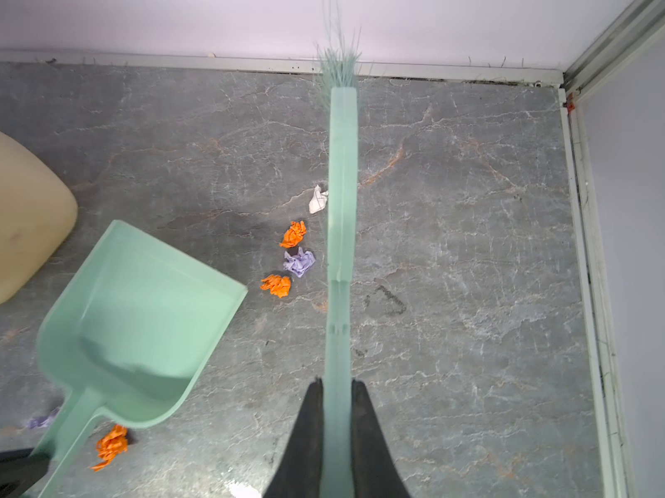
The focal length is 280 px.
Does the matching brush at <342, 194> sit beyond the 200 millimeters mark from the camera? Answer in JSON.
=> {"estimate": false}
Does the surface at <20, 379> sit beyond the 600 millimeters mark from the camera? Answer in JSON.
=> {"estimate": false}
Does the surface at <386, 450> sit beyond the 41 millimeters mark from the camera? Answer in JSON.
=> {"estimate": true}
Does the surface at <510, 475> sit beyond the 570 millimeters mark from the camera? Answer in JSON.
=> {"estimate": false}
